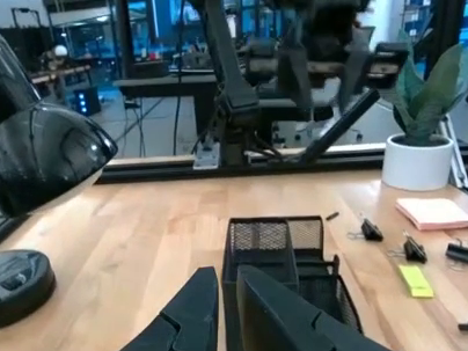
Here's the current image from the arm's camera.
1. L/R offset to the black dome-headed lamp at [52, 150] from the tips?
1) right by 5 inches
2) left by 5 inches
2) left by 5 inches
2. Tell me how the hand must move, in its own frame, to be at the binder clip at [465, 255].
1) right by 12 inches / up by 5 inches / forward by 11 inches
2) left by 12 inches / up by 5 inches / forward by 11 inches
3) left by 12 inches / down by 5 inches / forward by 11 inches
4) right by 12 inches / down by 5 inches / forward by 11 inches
4) right by 12 inches / down by 5 inches / forward by 11 inches
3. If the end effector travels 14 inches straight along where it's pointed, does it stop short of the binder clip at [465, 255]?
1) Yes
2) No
2) No
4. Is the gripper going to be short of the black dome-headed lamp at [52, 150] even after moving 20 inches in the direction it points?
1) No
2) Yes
1) No
